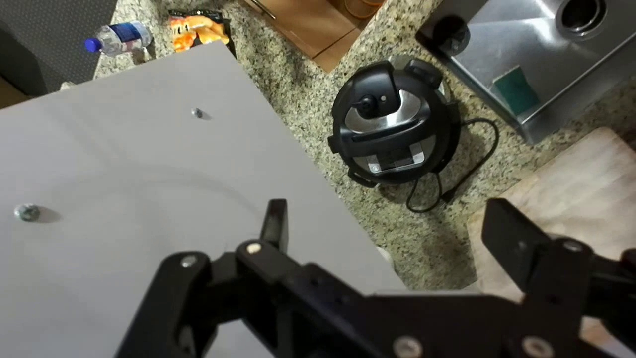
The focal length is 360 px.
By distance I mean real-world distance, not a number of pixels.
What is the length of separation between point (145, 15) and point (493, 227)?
1.078 metres

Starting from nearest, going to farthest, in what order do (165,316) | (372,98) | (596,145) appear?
(165,316)
(372,98)
(596,145)

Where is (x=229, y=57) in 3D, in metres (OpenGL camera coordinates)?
(-0.080, 0.108, -0.321)

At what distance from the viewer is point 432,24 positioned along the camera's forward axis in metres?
0.919

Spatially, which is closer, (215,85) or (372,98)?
(215,85)

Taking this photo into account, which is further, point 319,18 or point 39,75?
point 39,75

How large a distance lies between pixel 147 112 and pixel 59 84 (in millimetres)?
2510

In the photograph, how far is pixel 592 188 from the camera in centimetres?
72.3

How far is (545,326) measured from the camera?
7.5cm

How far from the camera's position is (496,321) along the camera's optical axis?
0.287 ft

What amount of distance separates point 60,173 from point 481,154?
906 millimetres

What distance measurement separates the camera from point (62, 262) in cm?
16.0

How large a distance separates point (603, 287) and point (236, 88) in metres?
0.274

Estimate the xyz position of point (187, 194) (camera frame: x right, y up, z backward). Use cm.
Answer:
(-7.9, -0.9, -21.6)

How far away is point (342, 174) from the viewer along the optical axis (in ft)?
3.431

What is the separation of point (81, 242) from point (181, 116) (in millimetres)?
107

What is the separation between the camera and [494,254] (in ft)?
0.504

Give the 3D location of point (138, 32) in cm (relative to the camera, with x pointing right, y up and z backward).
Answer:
(-47.9, 39.0, -96.2)

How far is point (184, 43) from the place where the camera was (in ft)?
3.087

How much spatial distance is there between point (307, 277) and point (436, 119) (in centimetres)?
60.7

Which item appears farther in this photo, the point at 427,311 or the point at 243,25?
the point at 243,25

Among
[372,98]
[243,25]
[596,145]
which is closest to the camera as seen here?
[372,98]

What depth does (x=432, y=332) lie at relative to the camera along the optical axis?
83mm
